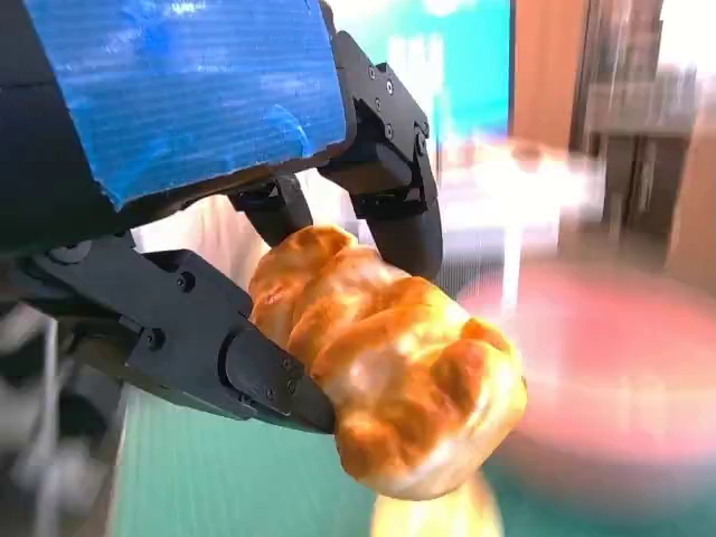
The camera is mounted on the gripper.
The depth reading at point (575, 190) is 99.2 cm.
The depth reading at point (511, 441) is 30.0 cm.
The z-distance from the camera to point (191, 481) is 32.3 cm.
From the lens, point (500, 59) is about 103.5 cm away.
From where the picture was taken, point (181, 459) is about 34.4 cm away.
